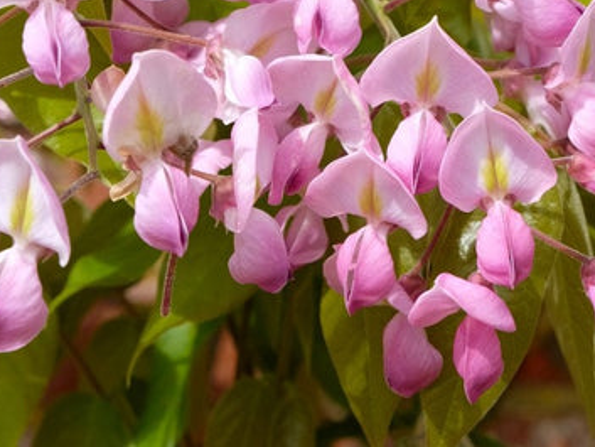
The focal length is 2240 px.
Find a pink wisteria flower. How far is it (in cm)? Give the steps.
Location: (31, 230)
Opposite edges: (2, 139), (14, 350)
Span in pixels = √((14 - 2)² + (350 - 139)²) = 211 px
Physical span ≈ 2.9 cm
Distance from the camera = focal length × physical span / span in pixels = 2240 × 2.9 / 211 = 30.8 cm
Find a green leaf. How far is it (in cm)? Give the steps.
Location: (514, 343)
Opposite edges: (437, 444), (555, 188)
Span in pixels = √((555 - 437)² + (444 - 188)²) = 282 px
Physical span ≈ 4.2 cm
Distance from the camera = focal length × physical span / span in pixels = 2240 × 4.2 / 282 = 33.4 cm
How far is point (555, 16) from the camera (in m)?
0.329
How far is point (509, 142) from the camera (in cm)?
31.4
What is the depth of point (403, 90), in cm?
32.0
